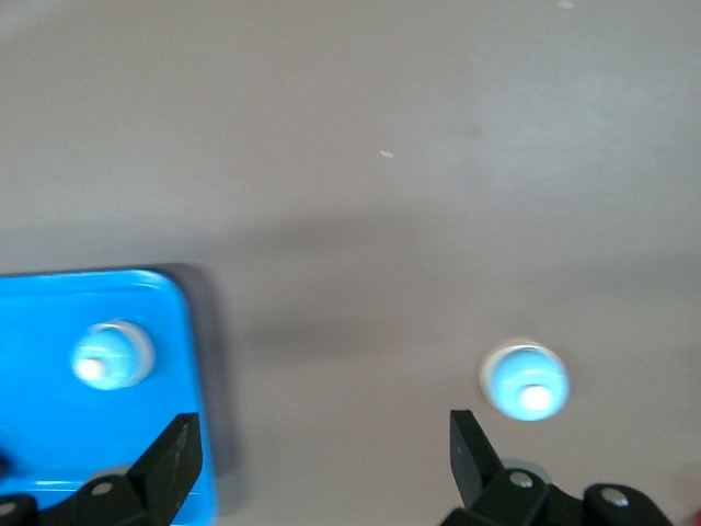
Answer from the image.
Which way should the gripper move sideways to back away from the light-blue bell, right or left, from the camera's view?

left

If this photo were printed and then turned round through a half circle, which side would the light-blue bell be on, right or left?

left

